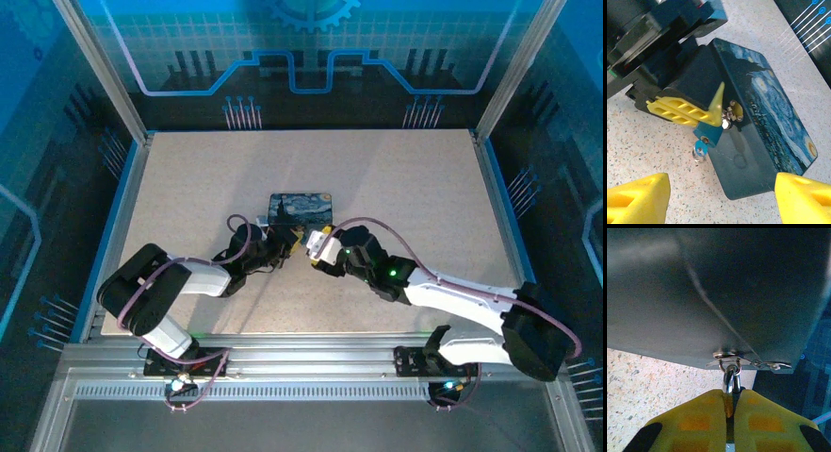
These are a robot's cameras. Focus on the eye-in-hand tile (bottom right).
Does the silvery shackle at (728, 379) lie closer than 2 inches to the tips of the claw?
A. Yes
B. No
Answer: A
